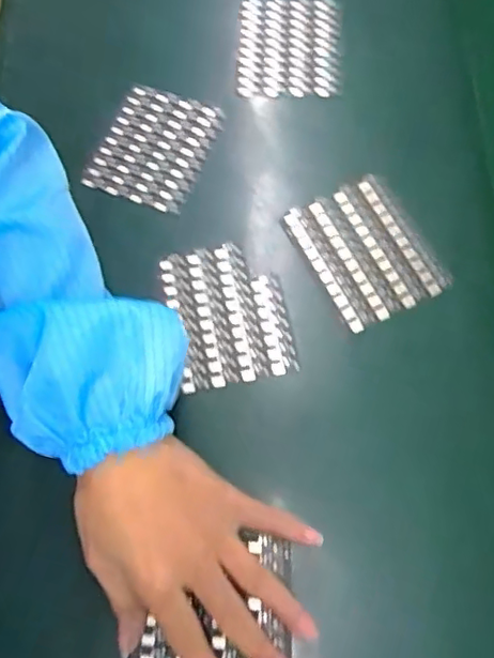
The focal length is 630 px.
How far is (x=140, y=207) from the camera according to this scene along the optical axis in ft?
1.510

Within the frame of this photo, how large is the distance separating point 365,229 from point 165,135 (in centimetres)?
16.9

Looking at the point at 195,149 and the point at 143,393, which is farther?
the point at 195,149

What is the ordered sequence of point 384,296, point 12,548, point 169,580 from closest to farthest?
point 169,580
point 12,548
point 384,296

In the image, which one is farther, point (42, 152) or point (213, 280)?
point (213, 280)

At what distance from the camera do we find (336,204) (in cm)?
45.2

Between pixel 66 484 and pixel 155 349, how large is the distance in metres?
0.113

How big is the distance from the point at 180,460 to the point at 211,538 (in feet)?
0.146

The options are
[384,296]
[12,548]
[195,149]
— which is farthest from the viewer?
[195,149]

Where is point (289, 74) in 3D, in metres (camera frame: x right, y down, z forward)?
(0.033, -0.200, 0.498)

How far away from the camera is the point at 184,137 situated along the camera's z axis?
48.1cm

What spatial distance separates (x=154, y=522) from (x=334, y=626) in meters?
0.159

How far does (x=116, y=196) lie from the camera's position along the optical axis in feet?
1.523

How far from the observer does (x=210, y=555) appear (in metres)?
0.338

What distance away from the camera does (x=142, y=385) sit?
340mm

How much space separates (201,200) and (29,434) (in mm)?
211

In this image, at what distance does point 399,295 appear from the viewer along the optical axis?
0.428 m

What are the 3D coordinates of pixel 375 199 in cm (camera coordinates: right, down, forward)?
(9.1, -9.2, 45.3)

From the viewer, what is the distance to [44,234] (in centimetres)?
34.8

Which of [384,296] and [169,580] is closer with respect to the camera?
[169,580]

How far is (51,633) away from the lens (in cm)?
36.6

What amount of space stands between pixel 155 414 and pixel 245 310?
11.4 centimetres

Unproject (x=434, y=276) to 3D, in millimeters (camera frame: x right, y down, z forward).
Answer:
(126, -35, 432)
